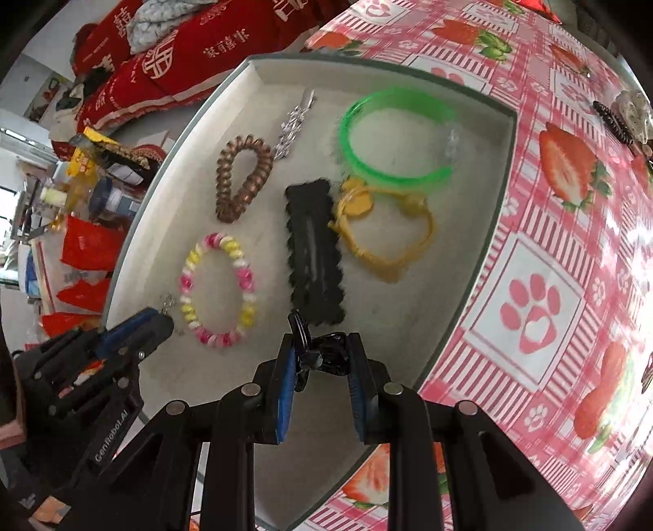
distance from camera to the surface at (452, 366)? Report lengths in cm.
Roughly 11.5 centimeters.
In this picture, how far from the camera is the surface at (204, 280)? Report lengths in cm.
Depth: 15.5 centimeters.
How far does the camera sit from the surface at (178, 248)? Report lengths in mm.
The surface at (178, 248) sits about 169 millimeters away.
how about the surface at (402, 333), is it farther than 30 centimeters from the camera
No.
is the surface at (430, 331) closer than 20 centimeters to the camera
Yes.
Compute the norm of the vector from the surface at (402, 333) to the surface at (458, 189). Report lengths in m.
About 0.084 meters apart.
